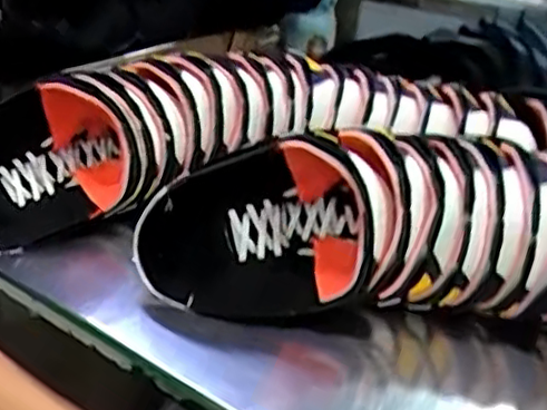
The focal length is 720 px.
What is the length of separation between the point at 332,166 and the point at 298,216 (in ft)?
0.28

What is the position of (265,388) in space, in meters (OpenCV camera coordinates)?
(-0.006, 0.135, 0.531)

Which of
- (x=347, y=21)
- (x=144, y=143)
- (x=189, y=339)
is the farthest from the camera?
(x=347, y=21)

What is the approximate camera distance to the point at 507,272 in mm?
608

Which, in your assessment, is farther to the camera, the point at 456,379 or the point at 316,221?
the point at 316,221

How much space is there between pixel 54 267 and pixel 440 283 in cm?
36.3

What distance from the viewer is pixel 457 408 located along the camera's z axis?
0.55 m

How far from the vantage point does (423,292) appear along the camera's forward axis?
0.61 metres

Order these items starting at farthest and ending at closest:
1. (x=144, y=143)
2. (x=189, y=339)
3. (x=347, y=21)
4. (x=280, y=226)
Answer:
(x=347, y=21)
(x=144, y=143)
(x=280, y=226)
(x=189, y=339)

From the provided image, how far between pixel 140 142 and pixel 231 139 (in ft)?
0.34

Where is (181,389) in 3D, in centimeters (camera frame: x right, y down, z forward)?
(-7.2, 14.4, 56.1)

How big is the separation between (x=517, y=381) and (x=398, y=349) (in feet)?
0.34

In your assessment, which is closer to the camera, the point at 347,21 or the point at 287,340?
the point at 287,340

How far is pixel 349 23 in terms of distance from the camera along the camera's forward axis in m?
1.18

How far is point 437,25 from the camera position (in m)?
1.13

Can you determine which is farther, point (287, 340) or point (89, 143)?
point (89, 143)

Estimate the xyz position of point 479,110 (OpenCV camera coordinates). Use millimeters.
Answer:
(223, -102, 781)

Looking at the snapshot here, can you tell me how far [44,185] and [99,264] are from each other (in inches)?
4.28

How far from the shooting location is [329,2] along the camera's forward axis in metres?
1.16

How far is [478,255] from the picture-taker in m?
0.64

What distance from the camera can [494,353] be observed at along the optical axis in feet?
2.03

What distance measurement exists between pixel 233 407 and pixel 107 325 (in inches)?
5.93

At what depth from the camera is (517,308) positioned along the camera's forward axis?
0.62 meters
